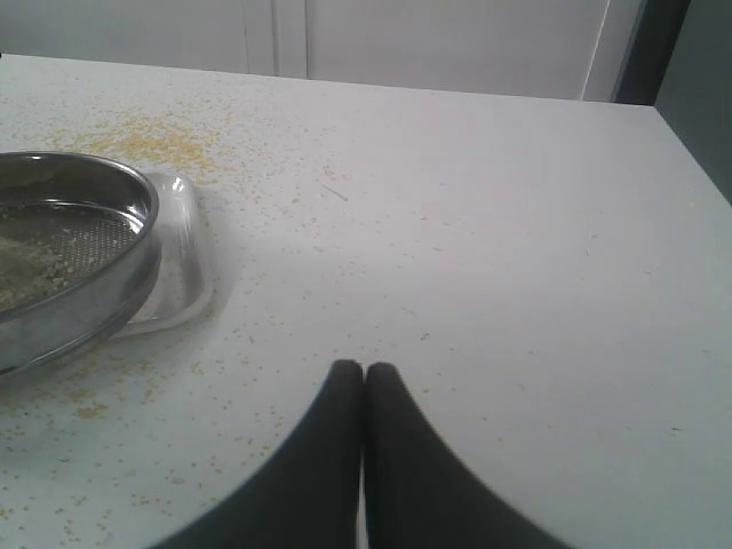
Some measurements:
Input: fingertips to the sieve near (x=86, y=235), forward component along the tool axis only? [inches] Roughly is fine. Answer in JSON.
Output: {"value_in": 11}
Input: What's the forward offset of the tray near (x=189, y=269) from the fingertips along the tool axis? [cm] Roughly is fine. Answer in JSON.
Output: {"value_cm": 27}
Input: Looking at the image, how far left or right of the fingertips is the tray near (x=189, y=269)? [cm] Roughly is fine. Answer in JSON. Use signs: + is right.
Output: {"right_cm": -12}
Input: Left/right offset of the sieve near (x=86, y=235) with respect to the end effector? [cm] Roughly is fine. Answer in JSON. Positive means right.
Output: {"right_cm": -20}
